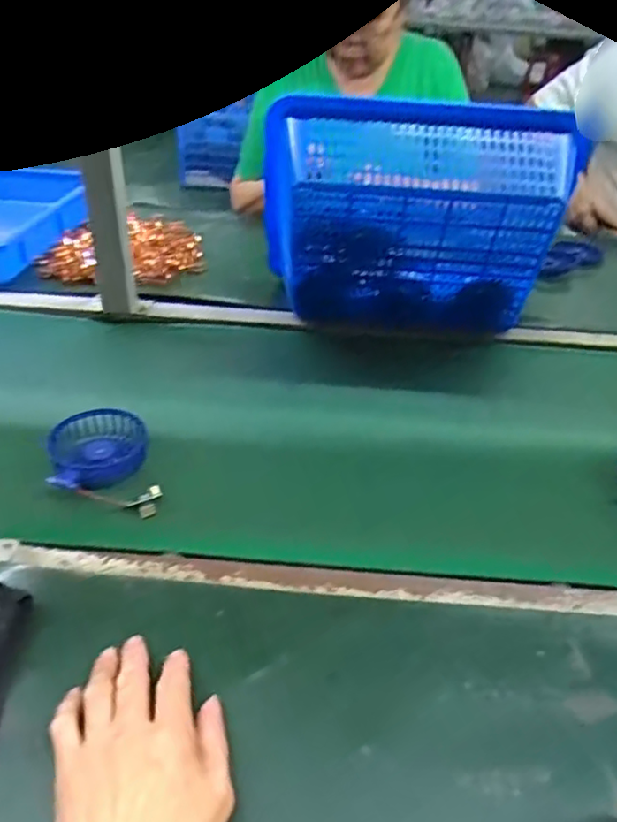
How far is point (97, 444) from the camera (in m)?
0.597
